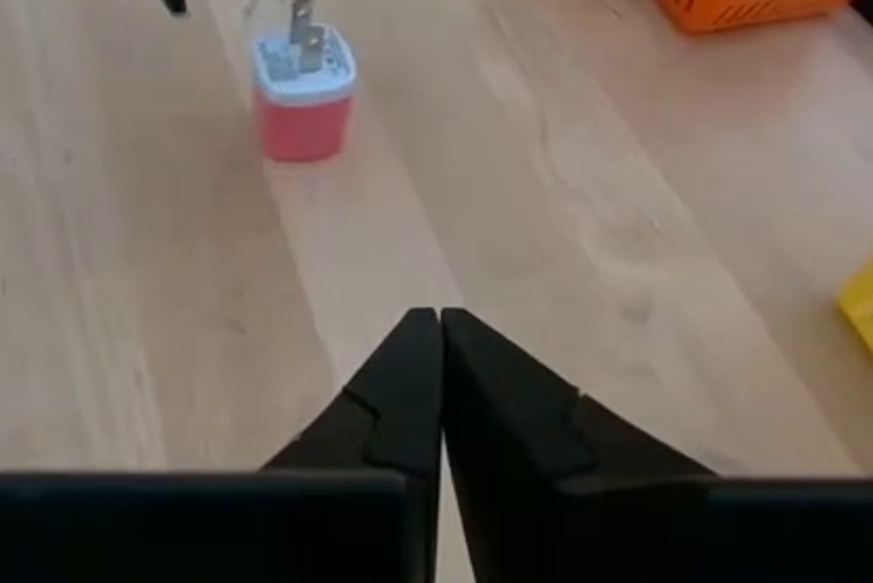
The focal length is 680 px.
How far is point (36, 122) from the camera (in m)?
0.225
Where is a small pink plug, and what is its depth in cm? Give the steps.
Location: (305, 95)
Endpoints: (255, 80), (356, 80)
Apparent size = 356 − 255 = 101 px
Real size ≈ 3.0 cm
Distance = focal length × real size / apparent size = 680 × 3.0 / 101 = 20.2 cm
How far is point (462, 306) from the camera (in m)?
0.209
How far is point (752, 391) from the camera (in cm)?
20.6
